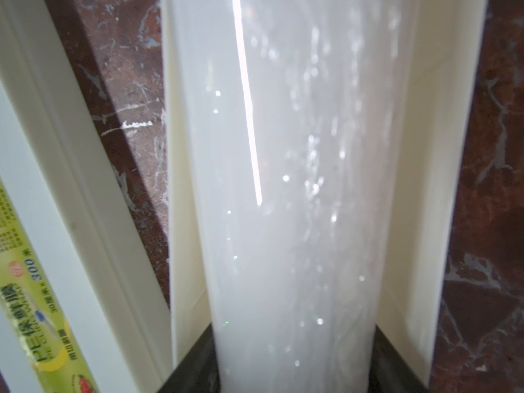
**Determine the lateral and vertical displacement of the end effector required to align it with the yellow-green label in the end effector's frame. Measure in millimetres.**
left 129 / down 32

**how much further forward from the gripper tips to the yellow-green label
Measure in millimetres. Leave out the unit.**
11

